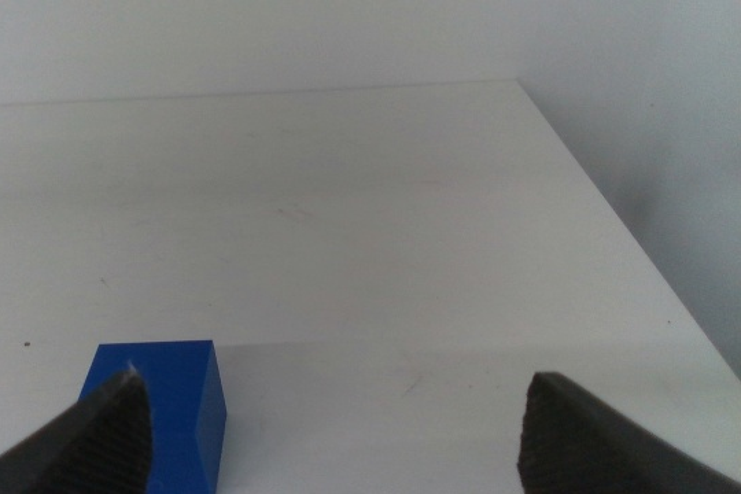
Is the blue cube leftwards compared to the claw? yep
